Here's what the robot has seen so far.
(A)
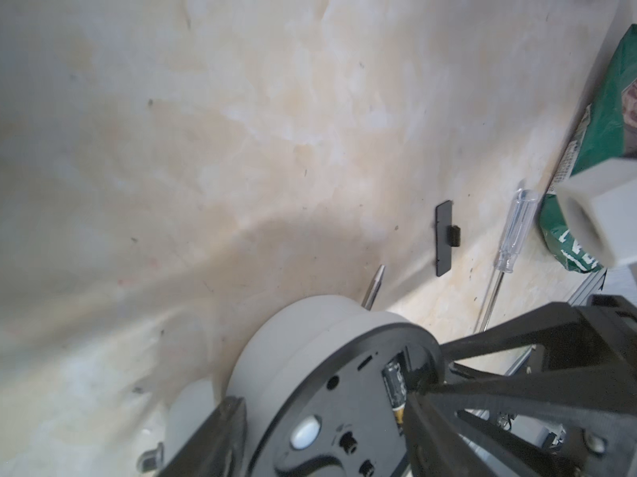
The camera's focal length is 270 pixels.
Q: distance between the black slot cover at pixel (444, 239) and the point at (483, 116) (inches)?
3.3
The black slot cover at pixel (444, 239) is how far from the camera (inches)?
7.8
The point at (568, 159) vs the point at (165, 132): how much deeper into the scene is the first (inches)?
6.8
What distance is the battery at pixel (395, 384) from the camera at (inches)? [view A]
4.6
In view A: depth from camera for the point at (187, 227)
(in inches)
4.1
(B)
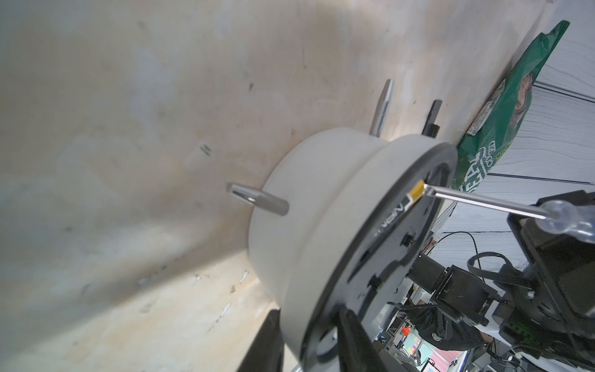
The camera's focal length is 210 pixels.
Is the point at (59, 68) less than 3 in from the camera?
yes
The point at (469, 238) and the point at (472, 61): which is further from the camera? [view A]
point at (469, 238)
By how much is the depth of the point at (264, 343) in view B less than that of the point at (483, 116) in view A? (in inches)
4.8
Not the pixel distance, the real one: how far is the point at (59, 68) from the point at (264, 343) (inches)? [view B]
3.3
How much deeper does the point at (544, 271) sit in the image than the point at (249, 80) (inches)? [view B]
2.9
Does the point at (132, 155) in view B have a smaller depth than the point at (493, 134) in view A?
yes
